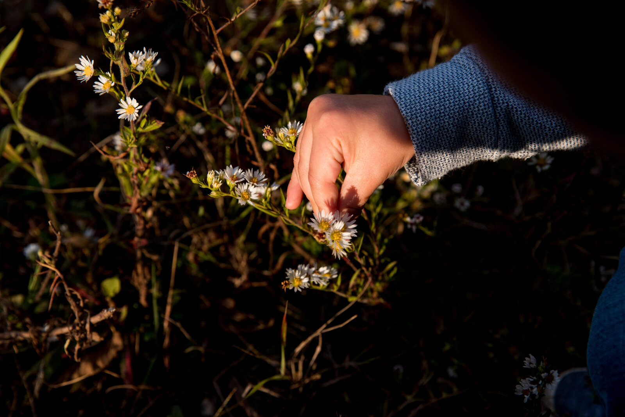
Depth check: which is nearer the camera, pixel column 591, row 67 or the flower cluster at column 237, row 185?
pixel column 591, row 67
Tell me how far into the scene the blue knit sweater sleeve at column 472, row 119 sits, measured from the camera. In mm, please.
248 millimetres
Find the distance between the thin brown twig at column 236, row 97 and the camera. In mm, please.
253 millimetres
What distance separates pixel column 367, row 116 from the camera in mm?
240 millimetres
For the log: distance between the flower cluster at column 237, row 185 and the blue knit sweater sleeve at column 472, row 119 in mm?
139 millimetres
I'd like to know the distance between the thin brown twig at column 236, row 97 and pixel column 202, row 250. In mm, please.
140 millimetres
